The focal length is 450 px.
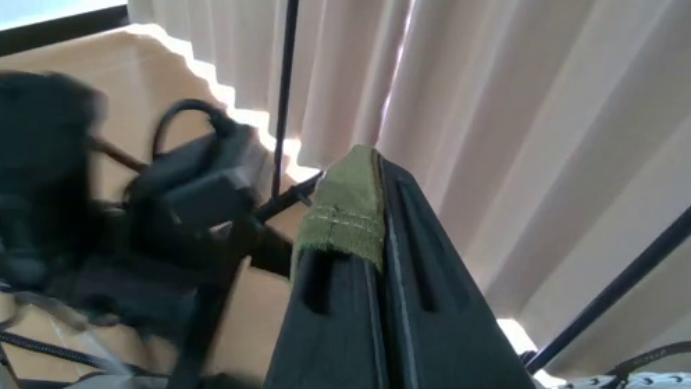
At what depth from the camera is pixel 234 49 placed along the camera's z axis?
145.0 cm

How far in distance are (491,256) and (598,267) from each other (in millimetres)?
221

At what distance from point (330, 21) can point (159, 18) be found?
105.7cm

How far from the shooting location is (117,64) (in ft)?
5.604

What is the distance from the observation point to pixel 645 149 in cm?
72.9

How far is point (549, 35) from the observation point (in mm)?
755

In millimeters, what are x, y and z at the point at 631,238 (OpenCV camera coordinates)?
(504, 77, 799)

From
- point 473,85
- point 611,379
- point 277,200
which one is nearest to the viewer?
point 611,379

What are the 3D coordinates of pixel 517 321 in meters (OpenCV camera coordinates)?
(0.424, 0.312, 1.114)

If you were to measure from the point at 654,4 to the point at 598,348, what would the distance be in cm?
68.2

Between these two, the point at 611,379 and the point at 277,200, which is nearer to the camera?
the point at 611,379

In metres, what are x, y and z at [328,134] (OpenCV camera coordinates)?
(-0.044, -0.173, 1.305)

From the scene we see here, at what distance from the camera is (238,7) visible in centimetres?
133.7

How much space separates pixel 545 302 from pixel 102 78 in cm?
162.4

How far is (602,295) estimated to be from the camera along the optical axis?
65.8cm

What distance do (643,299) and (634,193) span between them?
0.202 meters

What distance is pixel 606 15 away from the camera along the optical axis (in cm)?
68.9

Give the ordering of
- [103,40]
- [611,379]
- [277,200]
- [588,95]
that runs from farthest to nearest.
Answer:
[103,40]
[277,200]
[588,95]
[611,379]

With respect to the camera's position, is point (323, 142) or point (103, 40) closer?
point (323, 142)

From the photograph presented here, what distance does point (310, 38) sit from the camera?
1.189m

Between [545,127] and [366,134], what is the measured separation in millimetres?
431

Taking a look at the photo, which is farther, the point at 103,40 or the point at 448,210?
the point at 103,40

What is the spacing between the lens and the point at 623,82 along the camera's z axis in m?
0.657
